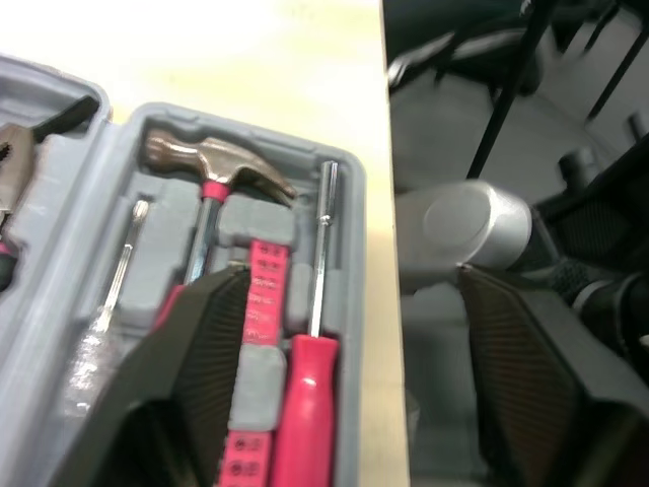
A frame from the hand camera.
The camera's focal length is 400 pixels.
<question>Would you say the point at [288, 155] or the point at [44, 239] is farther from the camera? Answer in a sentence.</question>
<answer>I think the point at [288, 155].</answer>
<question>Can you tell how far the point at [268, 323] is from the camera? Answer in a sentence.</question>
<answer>It's about 6.7 inches away.</answer>
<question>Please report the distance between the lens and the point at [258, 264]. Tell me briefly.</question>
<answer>About 7.1 inches from the camera.</answer>
